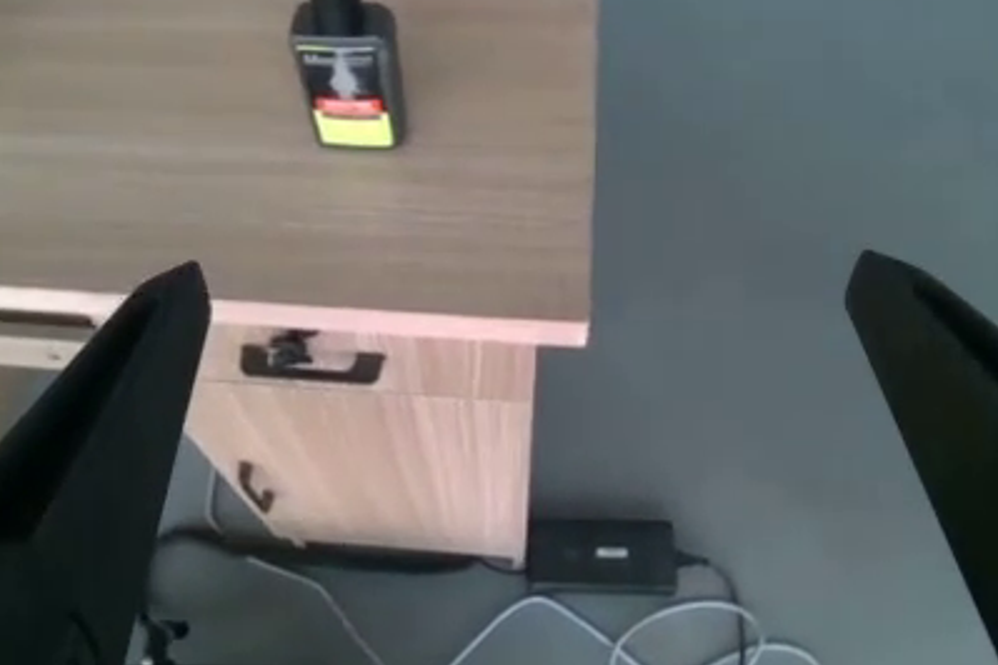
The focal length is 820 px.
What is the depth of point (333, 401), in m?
0.67
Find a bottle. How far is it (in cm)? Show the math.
Position in the image: (343, 28)
Edges: (296, 64), (397, 45)
Size in the image = √((397 − 296)² + (64 − 45)²) = 103 px
Actual size ≈ 6.5 cm
Distance = focal length × actual size ÷ size in the image = 820 × 6.5 ÷ 103 = 51.7 cm
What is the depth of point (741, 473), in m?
1.20
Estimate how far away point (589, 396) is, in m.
1.26
